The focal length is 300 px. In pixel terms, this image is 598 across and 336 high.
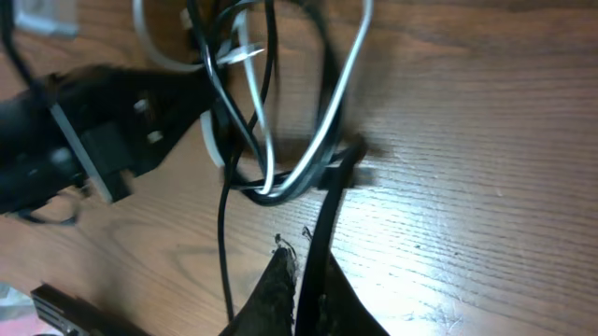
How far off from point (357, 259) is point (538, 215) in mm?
122

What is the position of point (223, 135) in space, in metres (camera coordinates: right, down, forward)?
(-0.062, -0.027, 0.262)

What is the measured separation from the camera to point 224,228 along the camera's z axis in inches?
11.62

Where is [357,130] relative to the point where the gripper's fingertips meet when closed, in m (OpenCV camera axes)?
(0.043, -0.060, 0.115)

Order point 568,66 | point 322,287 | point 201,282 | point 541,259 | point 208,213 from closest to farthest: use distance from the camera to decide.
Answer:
point 322,287, point 568,66, point 541,259, point 208,213, point 201,282

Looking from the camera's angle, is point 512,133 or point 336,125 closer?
point 512,133

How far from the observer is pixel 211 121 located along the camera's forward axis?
0.26 metres

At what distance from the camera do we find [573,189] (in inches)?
6.54

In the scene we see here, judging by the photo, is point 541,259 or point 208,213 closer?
point 541,259

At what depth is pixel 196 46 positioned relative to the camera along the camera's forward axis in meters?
0.25

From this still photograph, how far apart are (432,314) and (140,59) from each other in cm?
32.8

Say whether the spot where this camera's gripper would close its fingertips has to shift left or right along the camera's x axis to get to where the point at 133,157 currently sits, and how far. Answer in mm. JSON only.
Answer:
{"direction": "left", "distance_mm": 104}

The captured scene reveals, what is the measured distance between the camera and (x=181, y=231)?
0.33 metres

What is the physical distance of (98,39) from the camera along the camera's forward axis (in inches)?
11.62

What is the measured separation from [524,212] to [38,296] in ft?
2.31

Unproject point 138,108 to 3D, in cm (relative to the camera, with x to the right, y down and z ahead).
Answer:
(-10.1, -3.7, 19.4)

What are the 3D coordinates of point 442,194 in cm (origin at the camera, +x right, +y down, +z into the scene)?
(9.6, 1.8, 19.7)

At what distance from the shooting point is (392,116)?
19.7cm

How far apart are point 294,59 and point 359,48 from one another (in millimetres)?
46

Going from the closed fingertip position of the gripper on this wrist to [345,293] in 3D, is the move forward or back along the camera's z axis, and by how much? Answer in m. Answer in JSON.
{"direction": "back", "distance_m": 0.028}

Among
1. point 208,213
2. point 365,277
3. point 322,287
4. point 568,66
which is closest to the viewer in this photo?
point 322,287

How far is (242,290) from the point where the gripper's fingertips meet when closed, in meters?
0.24

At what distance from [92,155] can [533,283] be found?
0.28 m

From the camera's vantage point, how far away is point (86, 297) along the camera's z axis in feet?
1.58

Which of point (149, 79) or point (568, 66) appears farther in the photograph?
point (149, 79)

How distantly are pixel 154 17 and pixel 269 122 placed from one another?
0.14m

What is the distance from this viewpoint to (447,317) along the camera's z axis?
0.724ft
